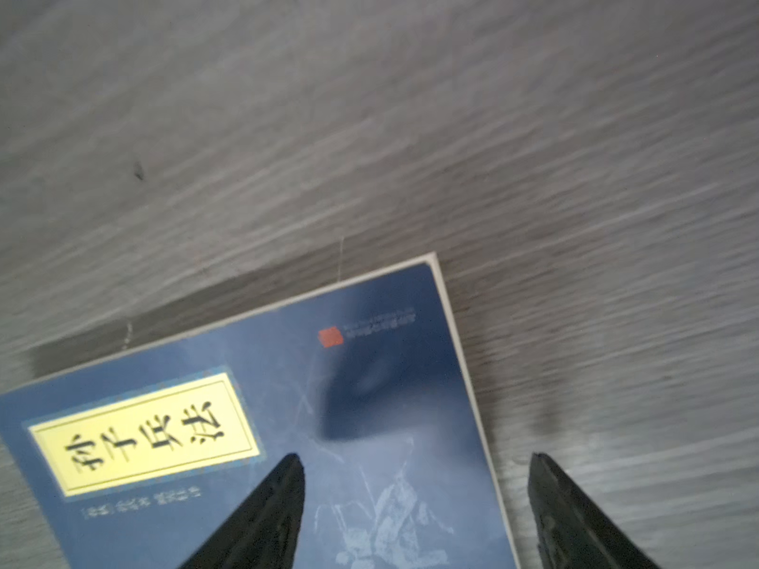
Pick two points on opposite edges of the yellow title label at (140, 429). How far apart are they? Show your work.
True size ≈ 3.1 cm
Edge pixels: (132, 397), (154, 477)
Apparent size = √((154 - 132)² + (477 - 397)²) = 83 px
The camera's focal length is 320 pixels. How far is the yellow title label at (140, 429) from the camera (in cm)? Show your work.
Depth = focal length · true size / apparent size = 320 · 3.1 / 83 = 12.0 cm
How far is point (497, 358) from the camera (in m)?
0.106
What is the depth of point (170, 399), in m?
0.114
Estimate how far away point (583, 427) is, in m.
0.105
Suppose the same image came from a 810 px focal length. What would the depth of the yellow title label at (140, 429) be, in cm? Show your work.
Depth = focal length · true size / apparent size = 810 · 3.1 / 83 = 30.3 cm
